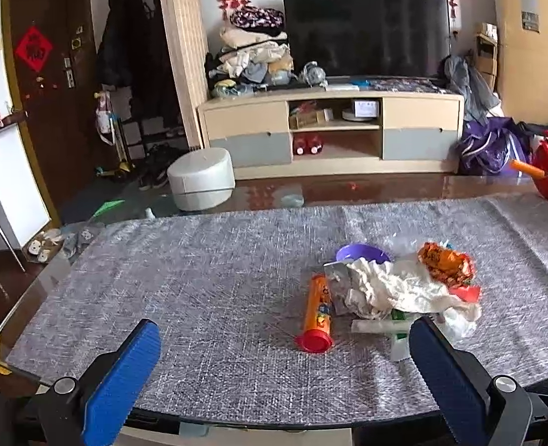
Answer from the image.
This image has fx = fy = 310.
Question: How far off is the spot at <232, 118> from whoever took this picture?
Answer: 1591 mm

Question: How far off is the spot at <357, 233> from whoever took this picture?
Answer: 472 mm

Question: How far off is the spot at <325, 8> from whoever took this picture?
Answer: 1545 mm

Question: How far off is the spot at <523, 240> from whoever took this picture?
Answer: 383 mm

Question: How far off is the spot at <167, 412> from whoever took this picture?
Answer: 247 mm

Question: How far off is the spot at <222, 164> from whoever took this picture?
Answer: 1391 mm

